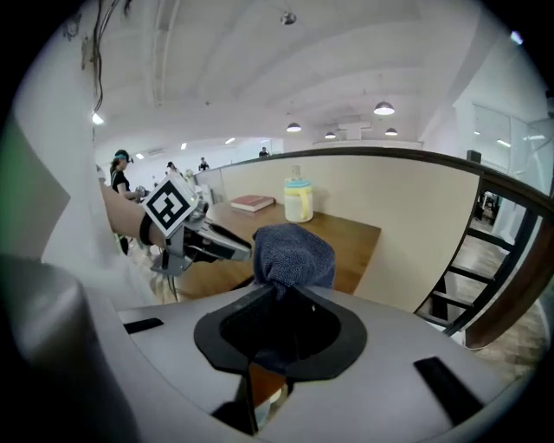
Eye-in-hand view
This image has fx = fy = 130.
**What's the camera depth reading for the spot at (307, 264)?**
Depth: 4.2 inches.

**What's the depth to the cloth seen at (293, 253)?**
About 4.2 inches.

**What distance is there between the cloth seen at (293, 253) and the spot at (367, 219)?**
Looks like 18.1 inches.

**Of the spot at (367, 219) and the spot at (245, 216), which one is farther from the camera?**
the spot at (245, 216)

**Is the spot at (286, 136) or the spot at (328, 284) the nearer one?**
The spot at (328, 284) is closer.

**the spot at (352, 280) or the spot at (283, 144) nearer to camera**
That would be the spot at (352, 280).

